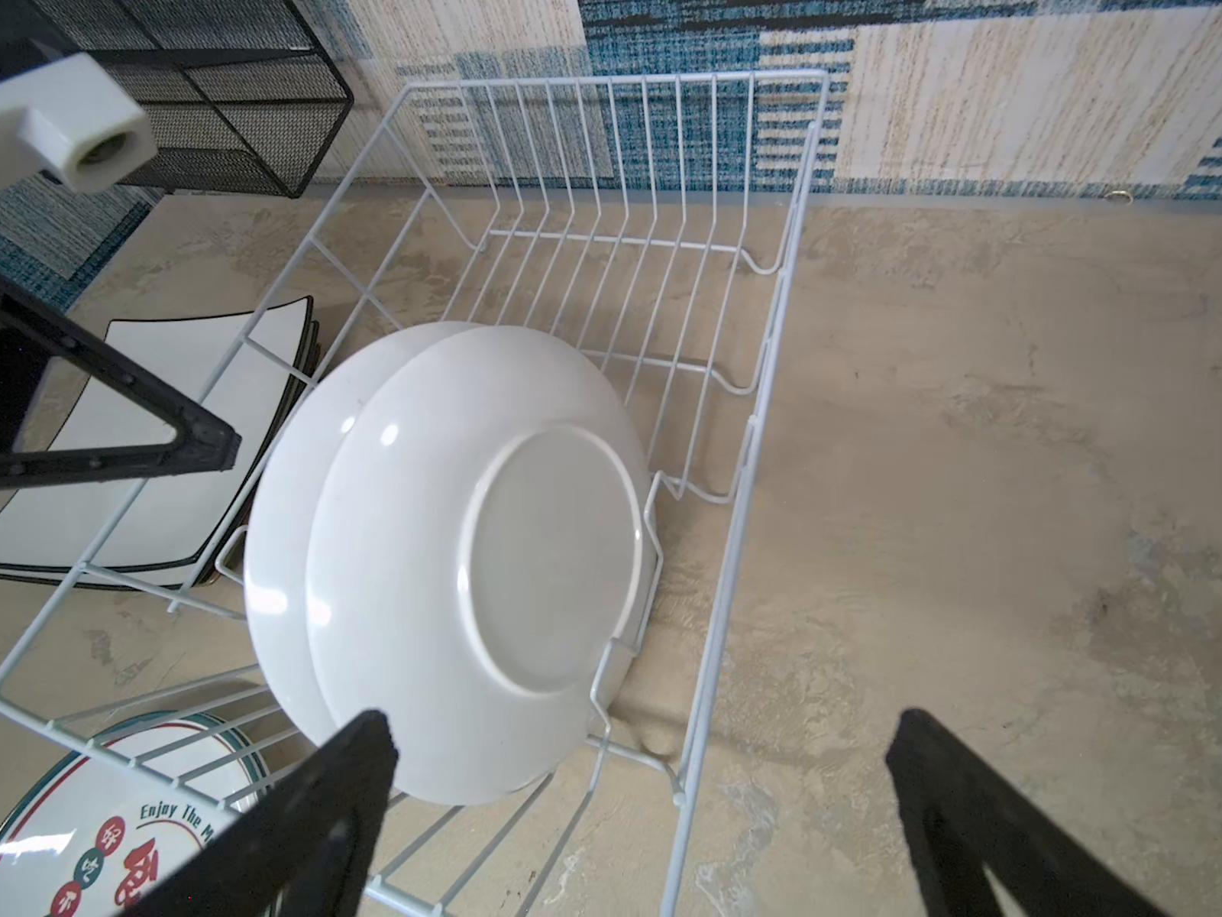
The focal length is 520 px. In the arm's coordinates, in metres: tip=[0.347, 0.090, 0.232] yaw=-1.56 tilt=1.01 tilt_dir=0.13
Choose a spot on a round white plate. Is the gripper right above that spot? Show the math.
Round white plate: at (476, 568)
Where the gripper would land: (690, 760)
Gap right in the image ≈ -0.073 m
Gap up in the image ≈ 0.058 m
Image right, in the arm's axes = (cos(yaw), sin(yaw)) = (cos(-1.56), sin(-1.56)) = (0.011, -1.000)
Image up, in the arm's axes = (-sin(yaw), cos(yaw)) = (1.000, 0.011)
Move = gap right × image right + gap up × image up = -0.073 × (0.011, -1.000) + 0.058 × (1.000, 0.011) = (0.057, 0.074) m
New position = tip + move = (0.347, 0.090) + (0.057, 0.074) = (0.404, 0.164) m
Length of the move = √(0.057² + 0.074²) = 0.093 m
Lined up (within 0.02 m)? 0.093 ≥ 0.02, so no
